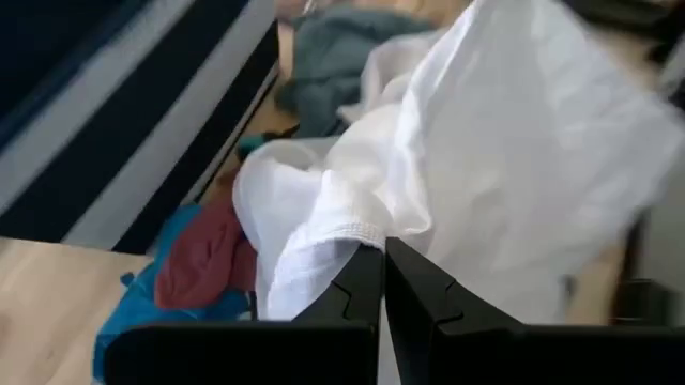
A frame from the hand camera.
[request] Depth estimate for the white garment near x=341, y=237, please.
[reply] 10.3 cm.
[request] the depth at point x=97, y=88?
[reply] Roughly 23.8 cm from the viewpoint.
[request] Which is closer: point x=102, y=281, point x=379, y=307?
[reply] Point x=379, y=307, by the look of it.
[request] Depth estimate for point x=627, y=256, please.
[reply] It's 40.9 cm away.
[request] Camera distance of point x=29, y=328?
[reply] Close to 39.5 cm.
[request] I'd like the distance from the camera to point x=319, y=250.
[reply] 10.7 cm, roughly.
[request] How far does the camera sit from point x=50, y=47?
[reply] It's 20.0 cm away.
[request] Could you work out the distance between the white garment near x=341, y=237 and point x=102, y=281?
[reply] They're about 43.3 cm apart.
